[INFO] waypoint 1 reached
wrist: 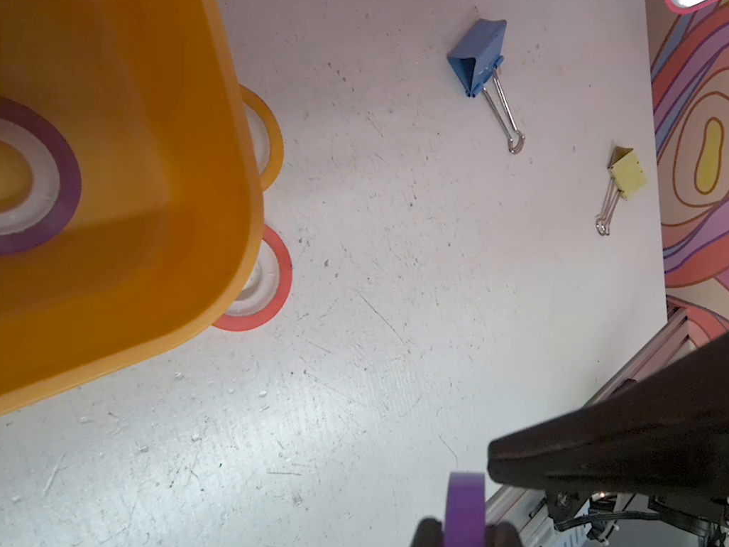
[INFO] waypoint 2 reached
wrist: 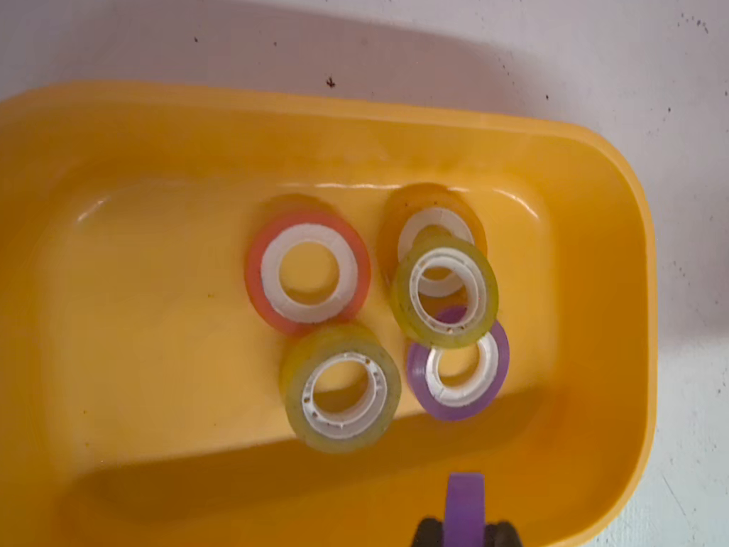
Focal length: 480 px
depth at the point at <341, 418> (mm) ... 216
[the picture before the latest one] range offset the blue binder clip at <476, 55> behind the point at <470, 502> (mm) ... 243
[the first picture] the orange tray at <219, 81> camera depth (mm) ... 191
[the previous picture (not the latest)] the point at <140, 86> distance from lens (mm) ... 235
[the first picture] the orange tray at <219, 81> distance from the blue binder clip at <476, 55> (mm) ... 209
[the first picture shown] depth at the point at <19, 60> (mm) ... 213
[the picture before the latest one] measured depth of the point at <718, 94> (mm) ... 541
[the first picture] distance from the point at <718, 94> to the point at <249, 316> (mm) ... 631
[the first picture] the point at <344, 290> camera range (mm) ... 299
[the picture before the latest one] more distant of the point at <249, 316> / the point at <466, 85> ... point at <466, 85>
